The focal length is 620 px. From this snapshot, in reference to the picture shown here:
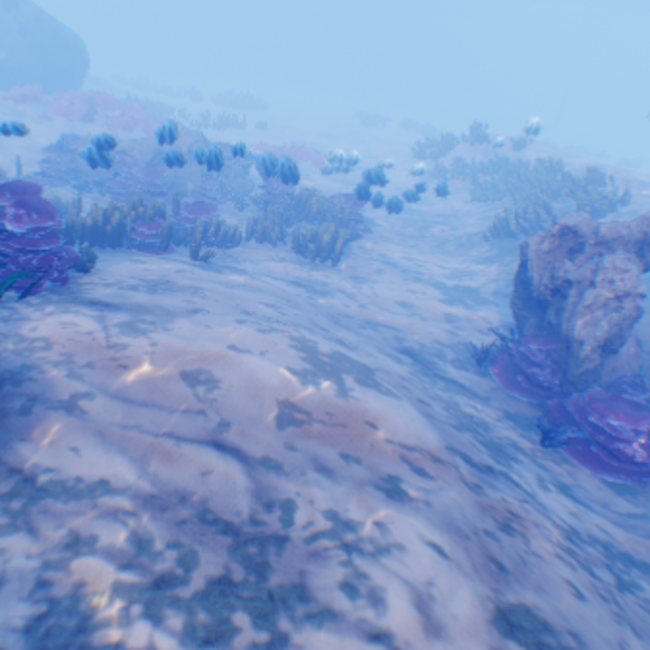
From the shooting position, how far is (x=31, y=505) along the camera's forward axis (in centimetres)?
384

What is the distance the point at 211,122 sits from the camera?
29695 millimetres

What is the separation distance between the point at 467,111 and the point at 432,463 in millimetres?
72180

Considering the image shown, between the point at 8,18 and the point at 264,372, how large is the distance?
28.0 m

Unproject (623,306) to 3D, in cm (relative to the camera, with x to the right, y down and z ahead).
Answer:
(403, -33, 933)

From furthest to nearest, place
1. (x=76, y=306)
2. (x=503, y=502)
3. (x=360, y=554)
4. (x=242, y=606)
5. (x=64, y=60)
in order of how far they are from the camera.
1. (x=64, y=60)
2. (x=76, y=306)
3. (x=503, y=502)
4. (x=360, y=554)
5. (x=242, y=606)

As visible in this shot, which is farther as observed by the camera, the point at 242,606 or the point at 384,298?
the point at 384,298

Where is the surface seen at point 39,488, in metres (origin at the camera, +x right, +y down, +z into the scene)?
(-1.90, 1.07, 3.98)

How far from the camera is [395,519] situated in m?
4.59

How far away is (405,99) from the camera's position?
2998 inches

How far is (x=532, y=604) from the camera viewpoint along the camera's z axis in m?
4.47

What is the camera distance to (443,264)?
15.7 m

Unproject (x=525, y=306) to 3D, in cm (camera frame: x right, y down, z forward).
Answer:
(325, -38, 1106)

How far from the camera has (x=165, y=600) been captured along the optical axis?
3497 millimetres

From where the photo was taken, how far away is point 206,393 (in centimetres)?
534

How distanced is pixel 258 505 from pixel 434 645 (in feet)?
4.22

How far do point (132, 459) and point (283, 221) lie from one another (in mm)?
11761

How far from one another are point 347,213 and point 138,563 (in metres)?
13.2

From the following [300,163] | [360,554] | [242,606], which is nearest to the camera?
[242,606]

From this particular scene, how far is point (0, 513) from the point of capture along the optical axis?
374cm

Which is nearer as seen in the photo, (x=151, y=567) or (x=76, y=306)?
(x=151, y=567)

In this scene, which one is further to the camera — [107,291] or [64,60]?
[64,60]

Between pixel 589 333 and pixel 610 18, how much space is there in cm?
8815
